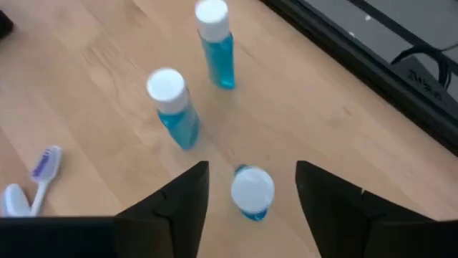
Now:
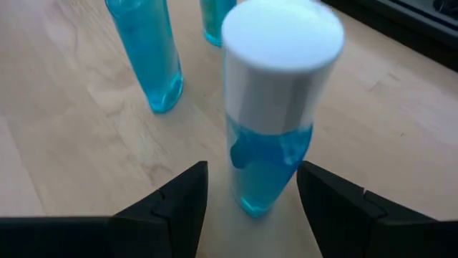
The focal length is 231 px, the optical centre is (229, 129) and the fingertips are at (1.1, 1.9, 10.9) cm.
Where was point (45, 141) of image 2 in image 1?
[117, 171]
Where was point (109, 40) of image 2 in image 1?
[139, 85]
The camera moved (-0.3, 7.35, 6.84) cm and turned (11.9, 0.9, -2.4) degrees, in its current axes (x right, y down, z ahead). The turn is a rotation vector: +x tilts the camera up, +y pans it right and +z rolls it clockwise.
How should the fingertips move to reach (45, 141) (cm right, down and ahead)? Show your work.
In image 1: (117, 171)
Lens distortion: small
With the camera's turn undone = (117, 171) rotated by (-11.9, -0.9, 2.4) degrees = (103, 219)
Shift in y = 219 - 141 = 78 px
Pixels from centre = 219 - 129 = 90 px
Depth = (focal length * move down - pixels from centre * move ahead) / shift = (231 * 7.35 - 90 * 6.84) / 78 = (1697.85 - 615.6) / 78 = 1082.25 / 78 = 13.9 cm
Right of the camera: about -11.3 cm
Down from the camera: about 0.7 cm
Offset = (right, down, depth) - fingertips = (-11.3, 0.7, 13.9) - (1.1, 1.9, 10.9) = (-12.4, -1.2, 3.0) cm
Between the fingers? no
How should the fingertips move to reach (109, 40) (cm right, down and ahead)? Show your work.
In image 1: (139, 85)
Lens distortion: small
With the camera's turn undone = (139, 85) rotated by (-11.9, -0.9, 2.4) degrees = (137, 130)
Shift in y = 130 - 40 = 90 px
Pixels from centre = 130 - 129 = 1 px
Depth = (focal length * move down - pixels from centre * move ahead) / shift = (231 * 7.35 - 1 * 6.84) / 90 = (1697.85 - 6.84) / 90 = 1691.01 / 90 = 18.8 cm
Right of the camera = (x - centre x) * depth / focal length = (109 - 229) * 18.8 / 231 = -9.8 cm
Down from the camera = (y - centre y) * depth / focal length = (40 - 129) * 18.8 / 231 = -7.2 cm
Offset = (right, down, depth) - fingertips = (-9.8, -7.2, 18.8) - (1.1, 1.9, 10.9) = (-10.9, -9.1, 7.9) cm
Between the fingers? no
